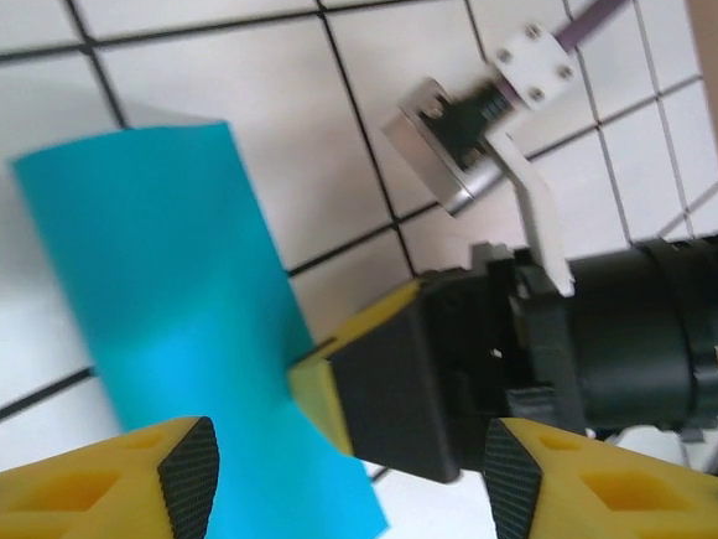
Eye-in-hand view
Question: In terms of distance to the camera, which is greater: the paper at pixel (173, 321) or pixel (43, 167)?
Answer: the paper at pixel (173, 321)

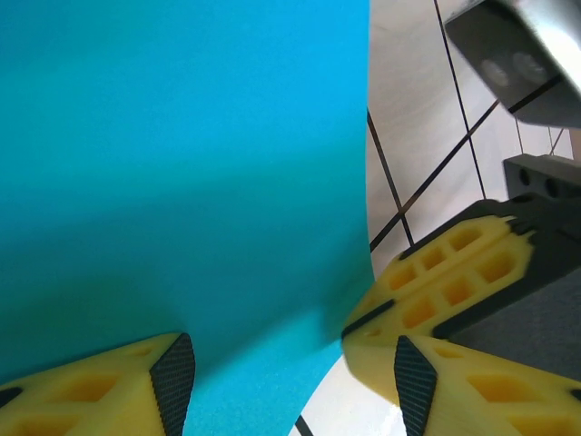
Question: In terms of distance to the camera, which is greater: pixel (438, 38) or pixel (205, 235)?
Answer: pixel (438, 38)

